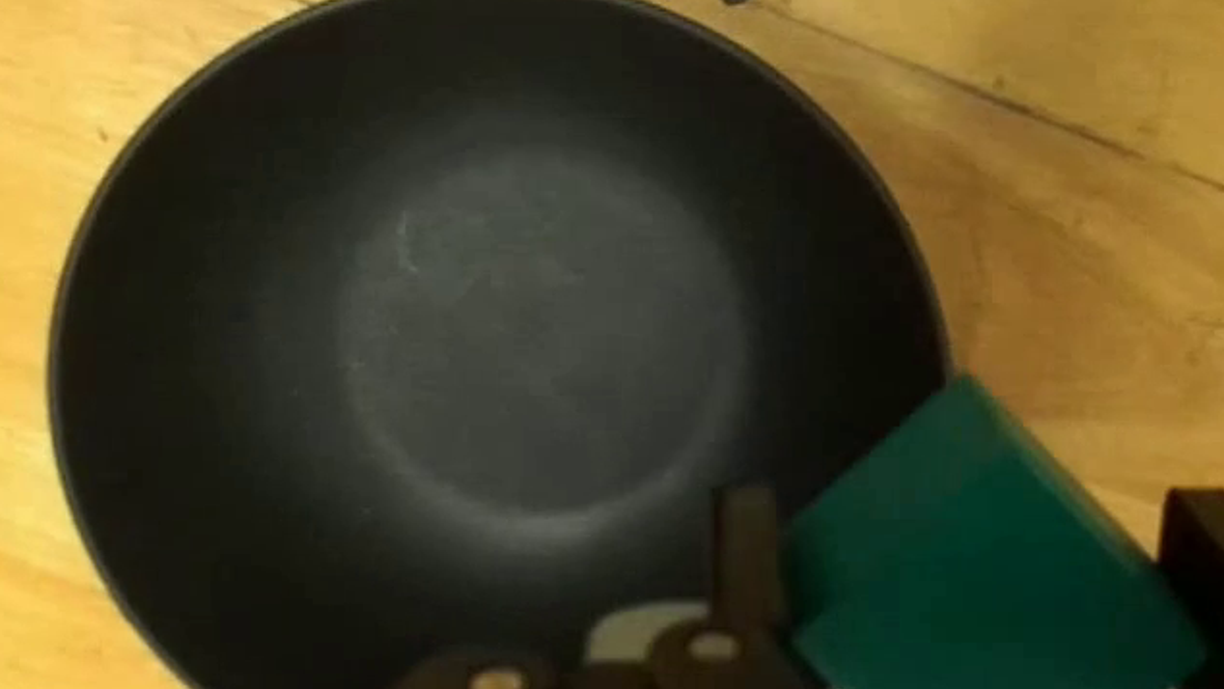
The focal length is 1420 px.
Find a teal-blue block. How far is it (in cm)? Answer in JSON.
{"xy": [995, 603], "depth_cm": 14.7}
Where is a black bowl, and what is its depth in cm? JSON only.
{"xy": [537, 321], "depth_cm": 32.5}
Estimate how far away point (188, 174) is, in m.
0.280
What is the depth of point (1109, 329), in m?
0.330
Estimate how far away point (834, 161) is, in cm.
25.9
